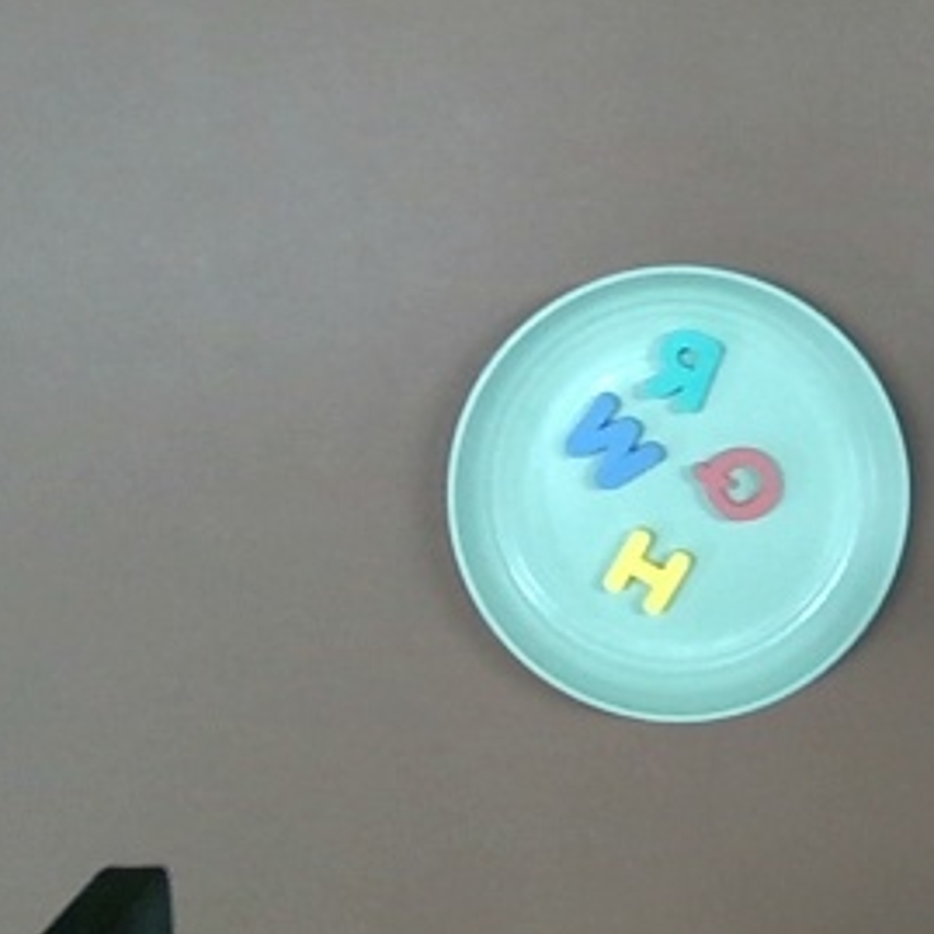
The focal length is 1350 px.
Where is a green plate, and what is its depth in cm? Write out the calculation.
Location: (689, 407)
Opposite edges: (449, 494), (907, 494)
Size in pixels = 907 - 449 = 458 px
True size ≈ 20.0 cm
Depth = focal length × true size / size in pixels = 1350 × 20.0 / 458 = 59.0 cm
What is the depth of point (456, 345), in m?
0.61
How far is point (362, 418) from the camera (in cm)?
61.0
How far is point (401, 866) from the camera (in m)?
0.64
